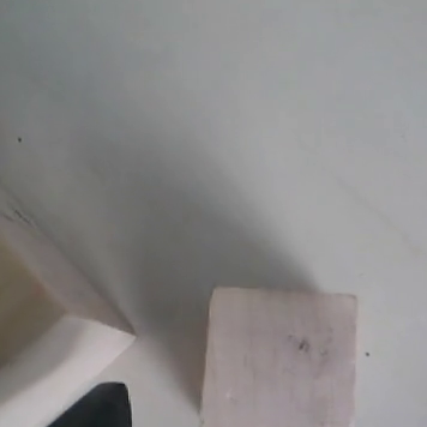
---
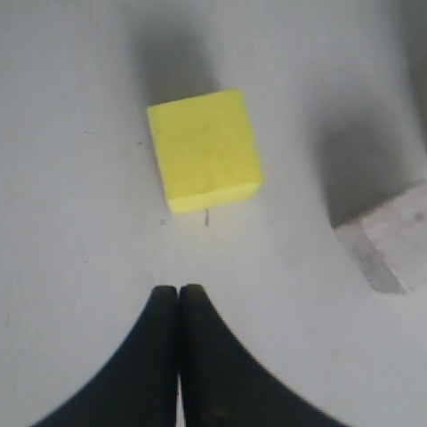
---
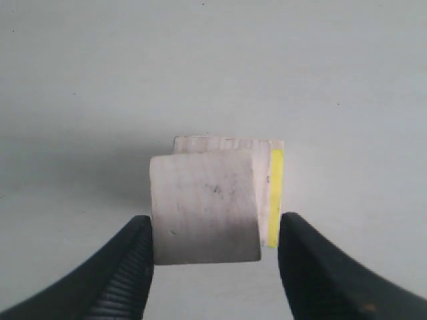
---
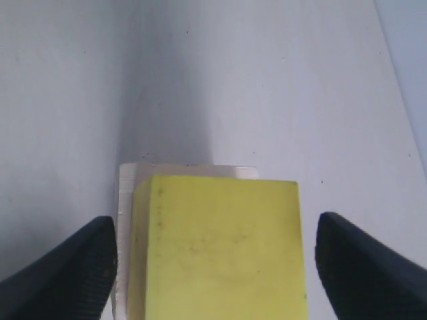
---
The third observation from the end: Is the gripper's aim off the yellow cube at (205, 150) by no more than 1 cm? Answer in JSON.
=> {"result": false}
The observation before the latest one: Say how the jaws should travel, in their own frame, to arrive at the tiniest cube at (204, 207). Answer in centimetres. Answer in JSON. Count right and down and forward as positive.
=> {"right_cm": -0.5, "down_cm": -1.2, "forward_cm": 0.3}
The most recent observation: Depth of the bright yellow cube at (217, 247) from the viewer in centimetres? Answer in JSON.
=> {"result_cm": 11.9}
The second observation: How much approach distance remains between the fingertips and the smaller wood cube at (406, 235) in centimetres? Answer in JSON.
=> {"result_cm": 13.5}
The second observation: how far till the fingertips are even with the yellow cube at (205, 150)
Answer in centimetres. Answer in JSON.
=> {"result_cm": 15.9}
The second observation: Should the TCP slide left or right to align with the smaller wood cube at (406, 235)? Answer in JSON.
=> {"result": "right"}
